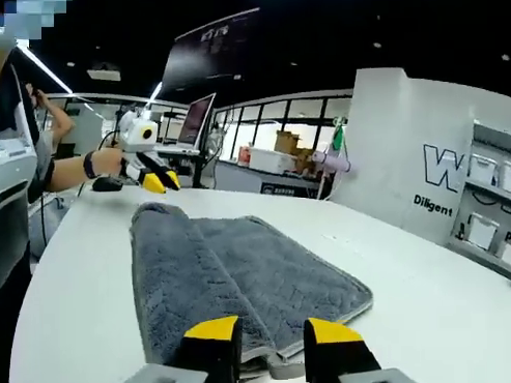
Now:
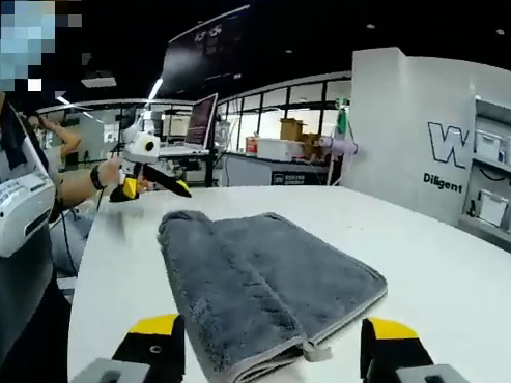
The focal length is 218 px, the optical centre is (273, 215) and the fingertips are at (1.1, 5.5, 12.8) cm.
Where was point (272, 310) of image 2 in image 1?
[237, 313]
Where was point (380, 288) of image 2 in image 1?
[365, 300]
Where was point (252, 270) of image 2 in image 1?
[220, 268]
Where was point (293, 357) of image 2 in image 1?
[260, 371]
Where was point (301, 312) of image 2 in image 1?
[273, 319]
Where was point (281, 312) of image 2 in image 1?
[247, 316]
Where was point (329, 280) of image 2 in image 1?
[307, 287]
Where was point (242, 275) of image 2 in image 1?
[208, 272]
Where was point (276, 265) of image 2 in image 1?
[250, 267]
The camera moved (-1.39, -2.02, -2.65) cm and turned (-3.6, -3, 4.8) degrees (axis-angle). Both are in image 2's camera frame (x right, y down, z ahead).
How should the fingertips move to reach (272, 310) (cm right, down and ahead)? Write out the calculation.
Same point in image 1: (237, 313)
Lens distortion: too large to triangulate
Depth by eye ≈ 20.2 cm
Right of the camera ≈ -0.2 cm
Down from the camera ≈ 9.4 cm
From the fingertips = (right, down, depth) − fingertips = (-0.2, 9.4, 20.2) − (1.1, 5.5, 12.8) = (-1.3, 3.9, 7.4) cm
Would the fingertips close on that exact spot? no
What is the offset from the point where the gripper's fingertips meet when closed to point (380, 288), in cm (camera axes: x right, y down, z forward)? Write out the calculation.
Same point in image 1: (365, 300)
Lens distortion: large, but it mostly cancels out here
Corrected for the turn = (365, 300) rotated by (3.6, 3, -4.8) degrees = (383, 278)
Shift in y = 278 − 288 = -10 px
Pixels from centre = 278 − 215 = 63 px
Depth = (focal length × move down − pixels from centre × move ahead) ÷ shift = (218 × (-2.02) − 63 × (-2.65)) ÷ (-10) = (-440.36 − (-166.95)) ÷ (-10) = -273.41 ÷ (-10) = 27.3 cm
Right of the camera ≈ 15.3 cm
Down from the camera ≈ 10.5 cm
From the fingertips = (right, down, depth) − fingertips = (15.3, 10.5, 27.3) − (1.1, 5.5, 12.8) = (14.2, 5.0, 14.5) cm
Would the fingertips close on that exact spot? no
